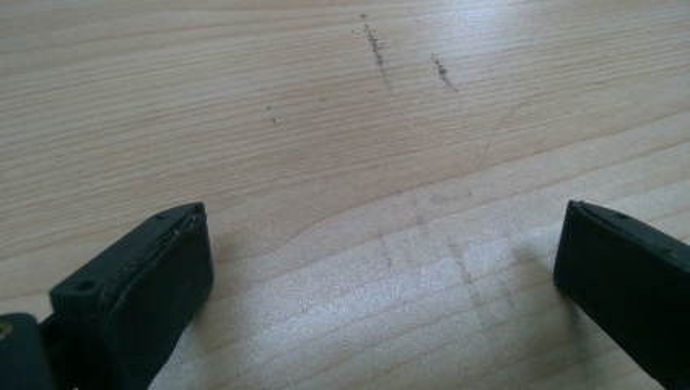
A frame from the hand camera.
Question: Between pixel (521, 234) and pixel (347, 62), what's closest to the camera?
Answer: pixel (521, 234)

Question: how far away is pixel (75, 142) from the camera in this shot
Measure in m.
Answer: 0.118

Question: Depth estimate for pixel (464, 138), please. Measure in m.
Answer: 0.116

